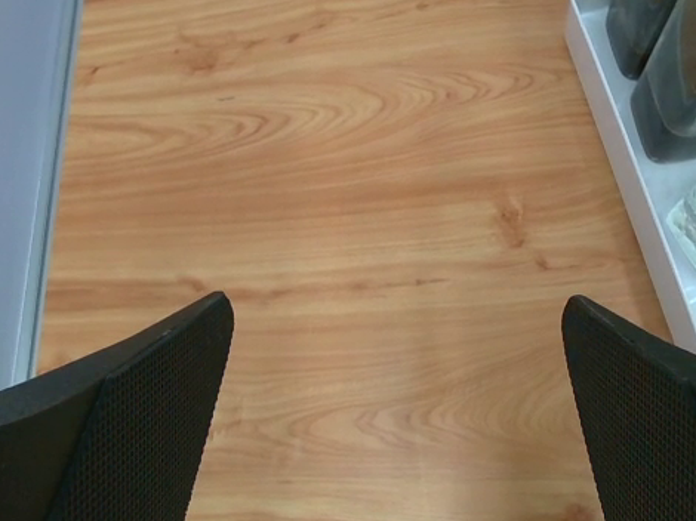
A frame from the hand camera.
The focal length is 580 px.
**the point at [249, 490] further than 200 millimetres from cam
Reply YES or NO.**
YES

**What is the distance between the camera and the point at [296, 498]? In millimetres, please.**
From where the picture was taken, the point at [296, 498] is about 350 millimetres away.

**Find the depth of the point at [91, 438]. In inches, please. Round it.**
In camera coordinates, the point at [91, 438] has a depth of 3 inches.

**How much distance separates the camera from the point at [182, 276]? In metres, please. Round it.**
The estimated depth of the point at [182, 276] from the camera is 0.40 metres.

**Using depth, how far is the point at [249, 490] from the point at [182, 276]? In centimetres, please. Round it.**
The point at [182, 276] lies at a distance from the point at [249, 490] of about 14 centimetres.

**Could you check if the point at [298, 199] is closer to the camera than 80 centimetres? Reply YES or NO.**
YES

